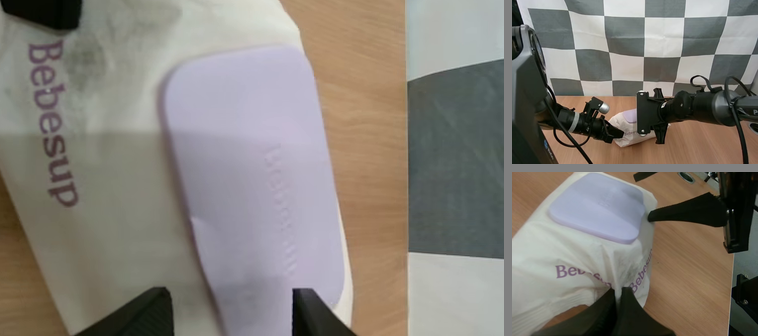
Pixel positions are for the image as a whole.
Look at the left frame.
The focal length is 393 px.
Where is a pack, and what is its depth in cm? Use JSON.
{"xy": [105, 150], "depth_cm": 11.9}
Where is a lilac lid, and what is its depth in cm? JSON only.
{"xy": [257, 202], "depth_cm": 14.3}
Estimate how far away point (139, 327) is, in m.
0.096
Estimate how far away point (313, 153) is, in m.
0.162
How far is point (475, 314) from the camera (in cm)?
30.7
